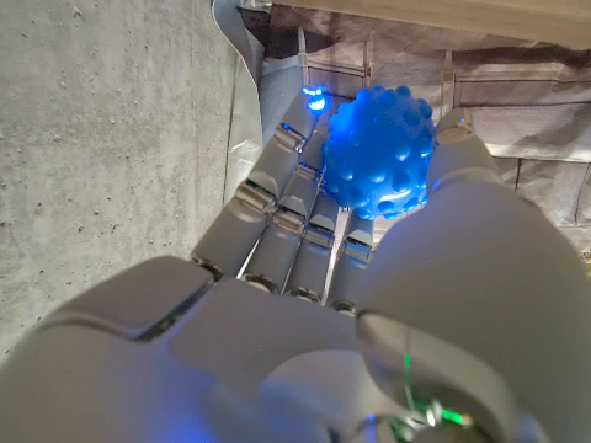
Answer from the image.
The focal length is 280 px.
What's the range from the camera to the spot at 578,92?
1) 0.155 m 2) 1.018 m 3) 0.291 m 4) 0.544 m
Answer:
4
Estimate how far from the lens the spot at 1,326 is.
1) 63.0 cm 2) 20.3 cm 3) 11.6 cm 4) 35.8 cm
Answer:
4
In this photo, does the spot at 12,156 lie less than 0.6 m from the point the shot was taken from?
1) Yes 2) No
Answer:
1
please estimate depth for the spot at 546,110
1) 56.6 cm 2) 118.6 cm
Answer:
1
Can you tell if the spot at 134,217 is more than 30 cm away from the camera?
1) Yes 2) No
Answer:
1
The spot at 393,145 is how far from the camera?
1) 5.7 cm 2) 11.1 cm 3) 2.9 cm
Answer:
2
